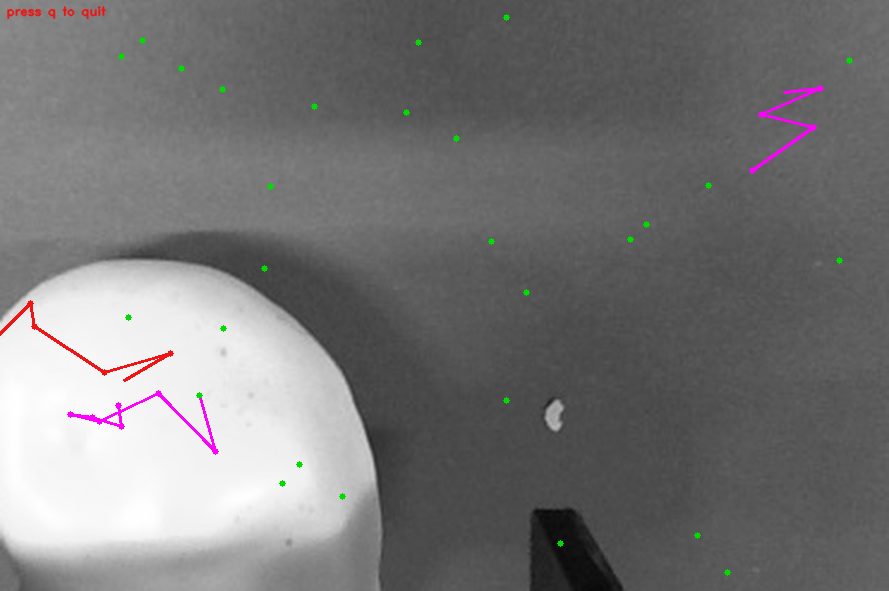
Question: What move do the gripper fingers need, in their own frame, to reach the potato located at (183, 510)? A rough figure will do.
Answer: Should be 0.01 m to the left, 0.02 m up and 0.03 m back.

